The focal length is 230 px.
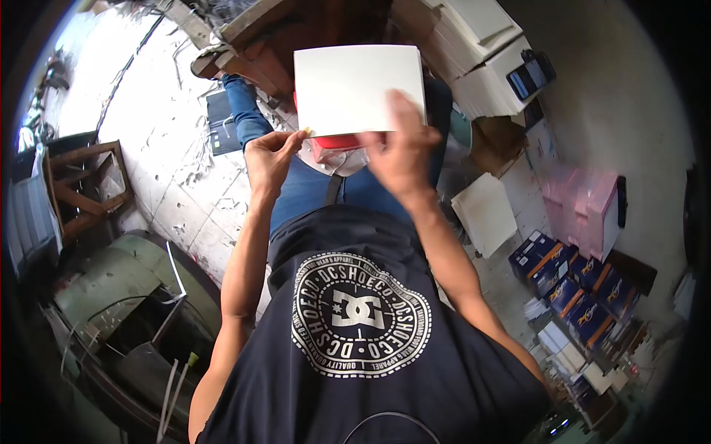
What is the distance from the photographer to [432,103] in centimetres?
46.5

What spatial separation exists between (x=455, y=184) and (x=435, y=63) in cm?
43.3

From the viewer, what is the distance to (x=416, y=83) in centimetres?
32.9

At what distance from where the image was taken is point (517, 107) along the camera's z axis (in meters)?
0.410

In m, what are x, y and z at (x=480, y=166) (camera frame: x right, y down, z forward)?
(0.643, -0.280, 1.011)

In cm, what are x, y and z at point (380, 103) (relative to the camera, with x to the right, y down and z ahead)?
(3.6, -17.1, 29.7)

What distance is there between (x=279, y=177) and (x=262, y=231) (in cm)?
8.9

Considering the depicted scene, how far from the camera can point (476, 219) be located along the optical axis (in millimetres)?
671

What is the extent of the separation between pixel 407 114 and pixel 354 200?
0.719 ft

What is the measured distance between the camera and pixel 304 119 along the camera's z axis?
340 mm

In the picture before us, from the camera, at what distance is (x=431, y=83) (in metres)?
0.454

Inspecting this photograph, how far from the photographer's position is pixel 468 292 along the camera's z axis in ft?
1.156

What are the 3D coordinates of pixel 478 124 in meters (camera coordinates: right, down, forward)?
(0.624, -0.489, 0.953)

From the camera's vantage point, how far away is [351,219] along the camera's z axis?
41.7 cm

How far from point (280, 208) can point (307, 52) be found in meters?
0.319

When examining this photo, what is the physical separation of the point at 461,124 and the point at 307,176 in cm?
64.0

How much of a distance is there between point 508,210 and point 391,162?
62.7 cm

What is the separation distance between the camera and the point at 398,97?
0.285 meters

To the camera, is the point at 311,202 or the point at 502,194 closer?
the point at 311,202
